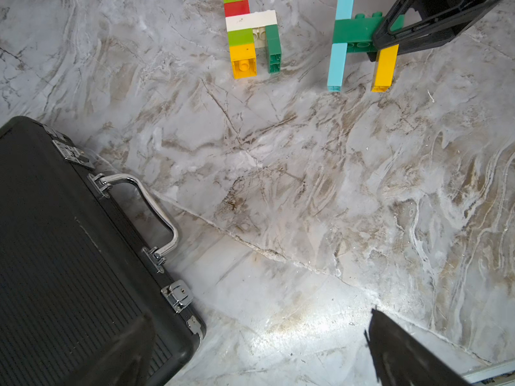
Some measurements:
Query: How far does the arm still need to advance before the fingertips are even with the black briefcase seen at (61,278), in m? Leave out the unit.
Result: 0.087
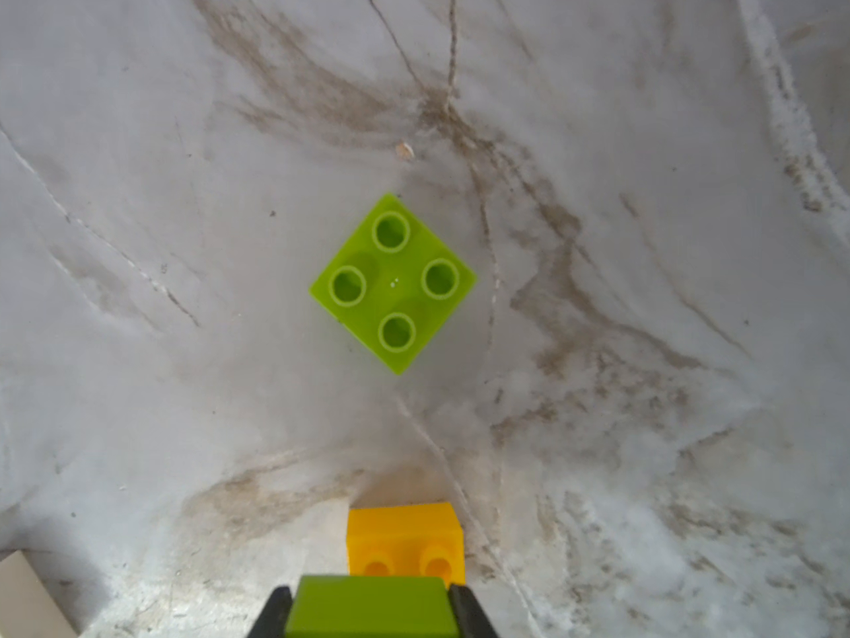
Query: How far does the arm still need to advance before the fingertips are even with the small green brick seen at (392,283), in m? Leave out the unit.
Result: 0.046
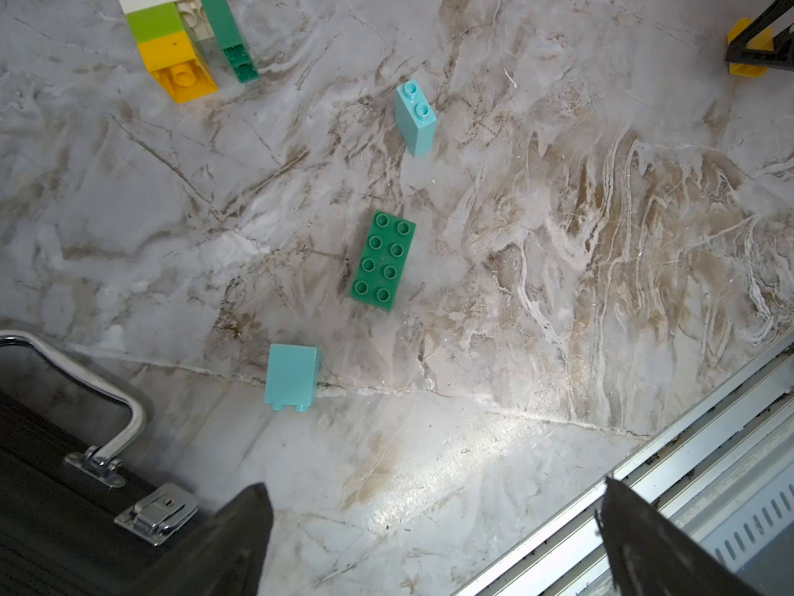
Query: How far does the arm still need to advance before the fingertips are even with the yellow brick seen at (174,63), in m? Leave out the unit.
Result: 0.206
